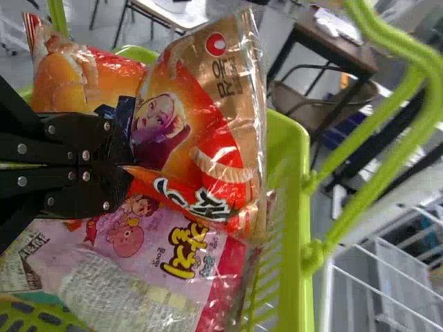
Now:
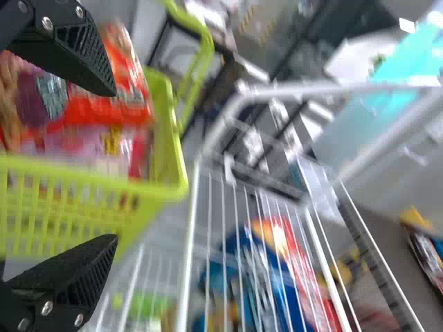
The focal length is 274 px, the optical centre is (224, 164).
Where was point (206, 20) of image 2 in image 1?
[339, 33]
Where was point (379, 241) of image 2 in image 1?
out of view
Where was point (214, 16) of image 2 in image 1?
[348, 28]
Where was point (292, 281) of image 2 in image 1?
out of view
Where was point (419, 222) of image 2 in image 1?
out of view
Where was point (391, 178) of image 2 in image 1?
out of view
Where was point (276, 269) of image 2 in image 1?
out of view
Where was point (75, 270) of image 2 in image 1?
on the gripper
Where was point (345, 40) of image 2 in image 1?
out of view
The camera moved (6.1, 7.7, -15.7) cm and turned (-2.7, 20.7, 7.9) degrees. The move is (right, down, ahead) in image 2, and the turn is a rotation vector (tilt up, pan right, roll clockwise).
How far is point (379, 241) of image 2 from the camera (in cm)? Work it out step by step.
Same point in image 1: out of view, so can't triangulate
Depth by eye ≈ 107.1 cm
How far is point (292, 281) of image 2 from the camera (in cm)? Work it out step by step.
Same point in image 1: out of view, so can't triangulate
Depth by eye ≈ 42.2 cm
